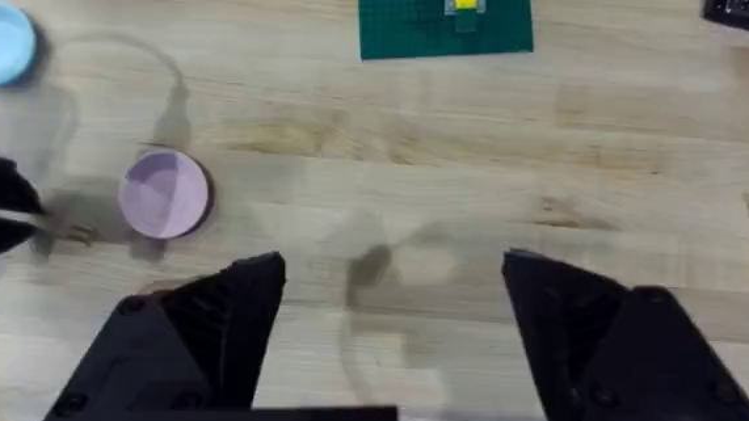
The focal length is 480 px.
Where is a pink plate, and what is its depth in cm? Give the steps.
Position in the image: (164, 190)
Opposite edges: (120, 194), (209, 194)
Span in the image = 209 - 120 = 89 px
Real span ≈ 8.1 cm
Distance = focal length · real span / span in the image = 480 · 8.1 / 89 = 43.7 cm
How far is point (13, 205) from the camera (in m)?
0.396
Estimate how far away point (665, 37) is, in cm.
44.6
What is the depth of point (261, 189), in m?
0.438
